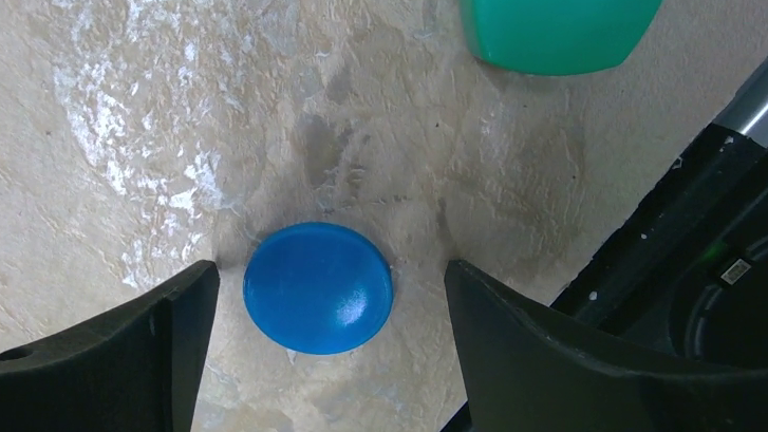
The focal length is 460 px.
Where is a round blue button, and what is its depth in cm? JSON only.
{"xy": [317, 275], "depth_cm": 14.9}
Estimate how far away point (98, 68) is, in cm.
12.9
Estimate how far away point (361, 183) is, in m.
0.140
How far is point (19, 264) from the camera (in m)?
0.159
